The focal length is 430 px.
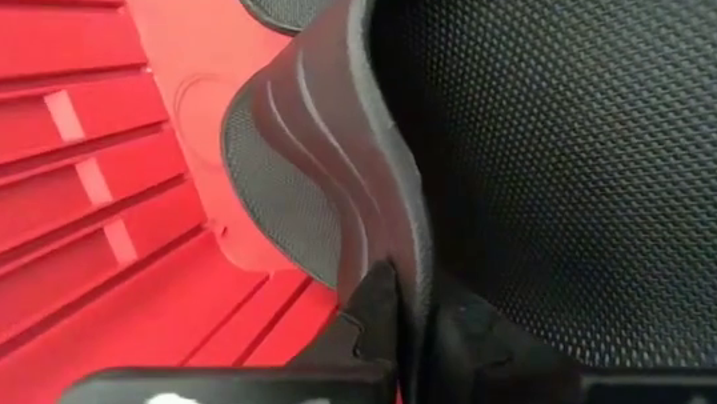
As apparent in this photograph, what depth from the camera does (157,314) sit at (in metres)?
0.219

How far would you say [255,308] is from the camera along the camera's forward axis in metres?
0.242

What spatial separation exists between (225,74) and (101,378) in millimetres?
213

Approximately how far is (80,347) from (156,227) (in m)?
0.070

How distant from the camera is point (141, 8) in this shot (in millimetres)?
227

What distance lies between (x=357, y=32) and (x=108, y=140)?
18.9cm

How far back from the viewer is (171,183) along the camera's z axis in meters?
0.247

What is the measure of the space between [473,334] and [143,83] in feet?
0.777

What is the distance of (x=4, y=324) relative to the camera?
0.168 metres

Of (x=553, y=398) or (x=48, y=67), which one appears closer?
(x=553, y=398)

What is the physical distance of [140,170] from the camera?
232mm

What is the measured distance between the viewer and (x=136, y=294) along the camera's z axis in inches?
8.59

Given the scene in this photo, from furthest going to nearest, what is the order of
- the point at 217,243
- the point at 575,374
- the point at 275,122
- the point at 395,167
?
the point at 217,243, the point at 275,122, the point at 395,167, the point at 575,374

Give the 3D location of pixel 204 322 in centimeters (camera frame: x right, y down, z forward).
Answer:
(-8.1, 6.3, 22.6)

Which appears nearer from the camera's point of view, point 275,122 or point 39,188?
point 275,122

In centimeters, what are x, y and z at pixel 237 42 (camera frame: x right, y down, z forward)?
(-6.1, -8.1, 21.7)

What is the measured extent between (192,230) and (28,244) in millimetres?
86

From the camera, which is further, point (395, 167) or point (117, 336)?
point (117, 336)

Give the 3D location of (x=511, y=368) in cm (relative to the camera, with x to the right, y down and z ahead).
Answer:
(2.0, 2.2, 5.6)

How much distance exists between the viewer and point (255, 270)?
26.7 cm

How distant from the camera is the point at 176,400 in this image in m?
0.035

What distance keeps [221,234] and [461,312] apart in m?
0.217

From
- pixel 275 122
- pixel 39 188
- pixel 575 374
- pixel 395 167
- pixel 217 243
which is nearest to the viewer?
pixel 575 374
